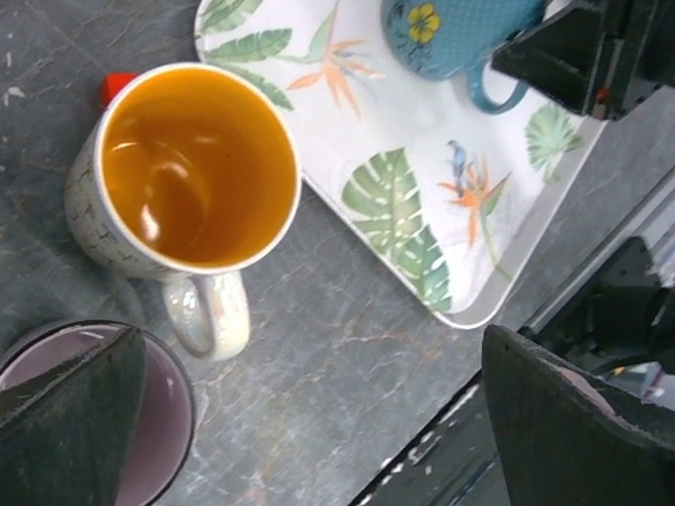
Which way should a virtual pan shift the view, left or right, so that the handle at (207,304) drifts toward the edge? right
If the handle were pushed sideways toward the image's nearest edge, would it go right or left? left
